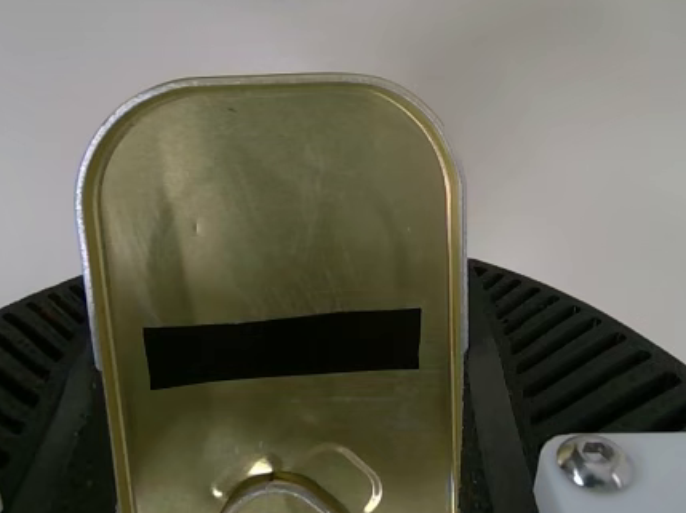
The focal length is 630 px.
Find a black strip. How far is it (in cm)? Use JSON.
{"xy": [283, 347], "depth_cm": 9.2}
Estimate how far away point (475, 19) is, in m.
0.240
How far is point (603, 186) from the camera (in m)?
0.239
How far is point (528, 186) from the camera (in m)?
0.241
